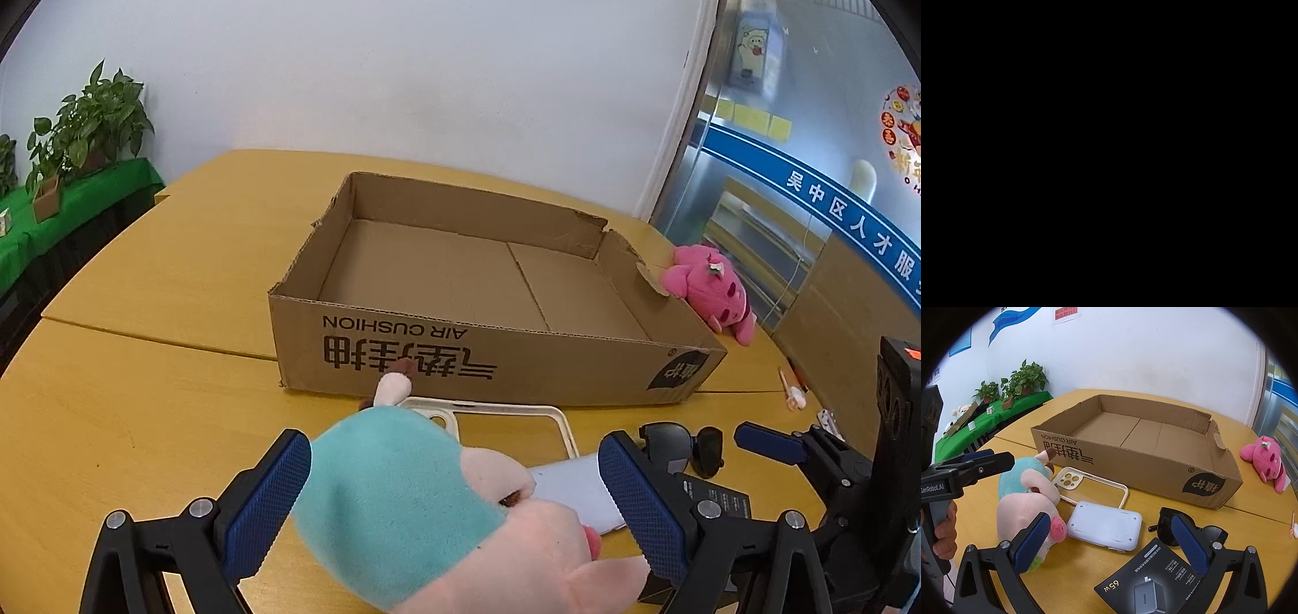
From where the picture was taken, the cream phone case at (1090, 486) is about 0.279 meters away.
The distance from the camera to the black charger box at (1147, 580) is 0.119 meters.
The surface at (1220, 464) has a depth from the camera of 0.273 meters.
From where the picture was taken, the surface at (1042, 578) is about 0.150 meters away.
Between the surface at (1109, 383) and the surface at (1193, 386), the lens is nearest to the surface at (1193, 386).
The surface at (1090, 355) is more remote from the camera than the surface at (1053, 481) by 0.515 meters.
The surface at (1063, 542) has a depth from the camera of 0.197 meters.
